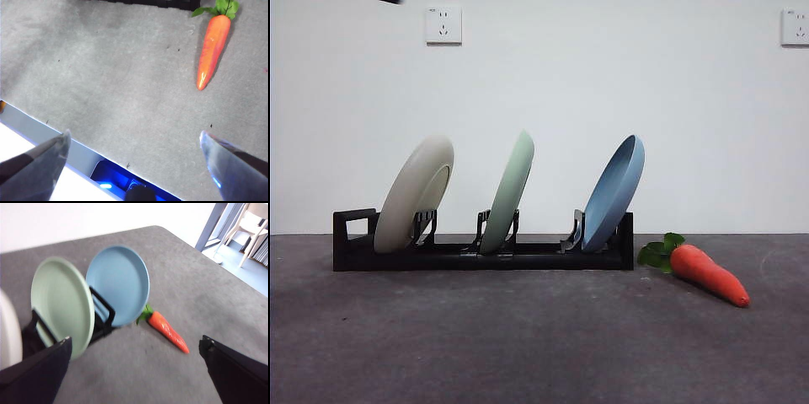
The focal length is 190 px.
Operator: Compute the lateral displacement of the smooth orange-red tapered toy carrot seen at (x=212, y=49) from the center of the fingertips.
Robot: Right 5.2 in
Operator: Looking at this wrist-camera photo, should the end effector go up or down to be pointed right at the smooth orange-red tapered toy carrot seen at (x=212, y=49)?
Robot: Up
